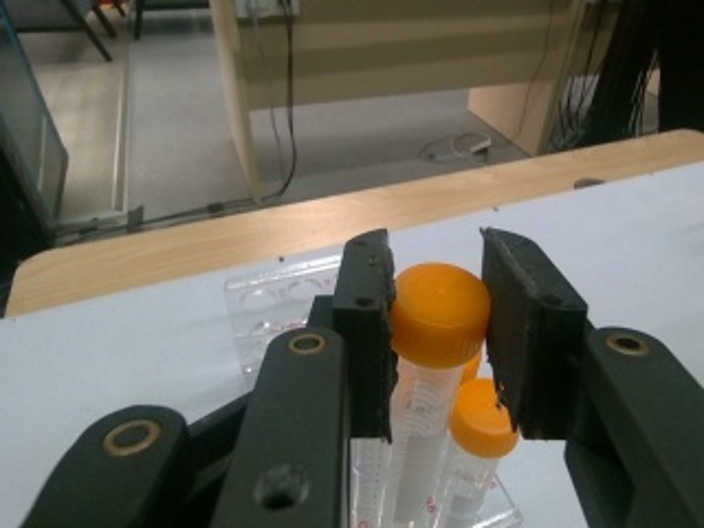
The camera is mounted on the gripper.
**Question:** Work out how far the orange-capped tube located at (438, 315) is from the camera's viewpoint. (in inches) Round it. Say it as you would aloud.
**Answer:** Four inches.

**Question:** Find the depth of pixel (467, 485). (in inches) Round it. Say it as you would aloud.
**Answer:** Six inches.

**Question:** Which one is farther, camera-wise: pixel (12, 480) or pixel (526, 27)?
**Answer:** Pixel (526, 27).

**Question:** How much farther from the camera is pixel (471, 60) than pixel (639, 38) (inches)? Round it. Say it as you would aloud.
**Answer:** Eleven inches.

